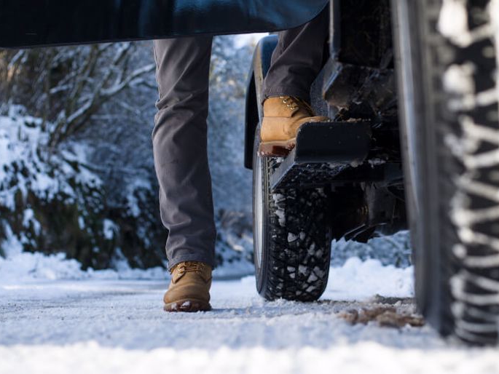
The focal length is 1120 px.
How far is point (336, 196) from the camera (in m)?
3.86
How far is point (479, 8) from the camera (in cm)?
201.8
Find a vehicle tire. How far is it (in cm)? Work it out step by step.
Pixel: (289, 237)
Edges: (258, 126), (302, 300)
Size in pixels = √((302 - 258)² + (300 - 126)²) = 179 px
True size ≈ 58.3 cm
Distance from the camera = focal length · true size / size in pixels = 1120 · 58.3 / 179 = 364.8 cm
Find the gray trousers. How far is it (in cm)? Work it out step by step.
Pixel: (192, 127)
Edges: (168, 267), (325, 9)
Size in pixels = √((325 - 168)² + (267 - 9)²) = 302 px
True size ≈ 92.3 cm
Distance from the camera = focal length · true size / size in pixels = 1120 · 92.3 / 302 = 342.3 cm
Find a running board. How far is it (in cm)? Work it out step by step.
Pixel: (323, 153)
Edges: (269, 183), (370, 127)
Size in pixels = √((370 - 269)² + (183 - 127)²) = 115 px
True size ≈ 28.9 cm
Distance from the camera = focal length · true size / size in pixels = 1120 · 28.9 / 115 = 281.5 cm
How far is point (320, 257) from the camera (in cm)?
369.8
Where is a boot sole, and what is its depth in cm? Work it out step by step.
Pixel: (187, 305)
Edges: (163, 306), (210, 305)
Size in pixels = √((210 - 163)² + (306 - 305)²) = 47 px
True size ≈ 13.8 cm
Distance from the camera = focal length · true size / size in pixels = 1120 · 13.8 / 47 = 328.9 cm
